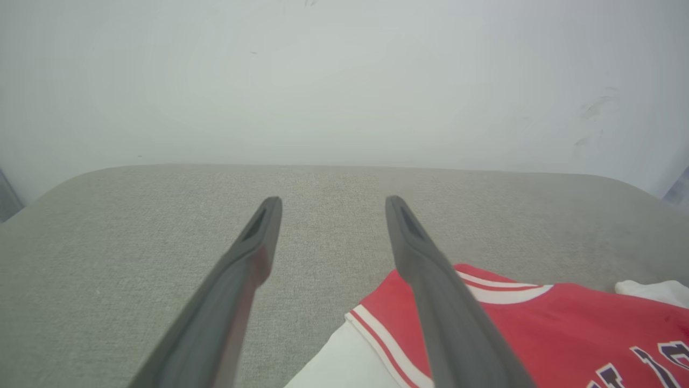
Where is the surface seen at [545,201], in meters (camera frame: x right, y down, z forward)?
(0.320, 0.027, 0.409)

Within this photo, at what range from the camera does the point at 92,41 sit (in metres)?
0.46

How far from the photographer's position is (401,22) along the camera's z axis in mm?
506

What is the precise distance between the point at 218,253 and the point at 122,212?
0.15 metres

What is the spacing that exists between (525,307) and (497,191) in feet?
0.83

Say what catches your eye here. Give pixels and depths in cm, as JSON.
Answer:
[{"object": "garment", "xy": [538, 323], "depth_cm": 20.1}]

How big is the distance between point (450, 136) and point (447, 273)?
63.5 centimetres

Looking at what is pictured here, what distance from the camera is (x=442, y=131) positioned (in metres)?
0.63

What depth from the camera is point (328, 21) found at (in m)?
0.49

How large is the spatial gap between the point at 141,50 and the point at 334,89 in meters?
0.37

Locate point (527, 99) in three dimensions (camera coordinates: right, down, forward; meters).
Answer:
(0.439, -0.202, 0.617)

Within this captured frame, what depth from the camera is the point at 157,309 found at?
0.21 meters

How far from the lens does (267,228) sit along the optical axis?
3.35 inches

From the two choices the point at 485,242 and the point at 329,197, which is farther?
the point at 329,197

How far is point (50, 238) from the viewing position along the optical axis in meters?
0.27

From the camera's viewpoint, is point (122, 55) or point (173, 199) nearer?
point (173, 199)

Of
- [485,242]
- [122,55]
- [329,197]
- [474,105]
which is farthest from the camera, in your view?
[474,105]

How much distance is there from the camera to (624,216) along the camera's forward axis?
0.40 metres
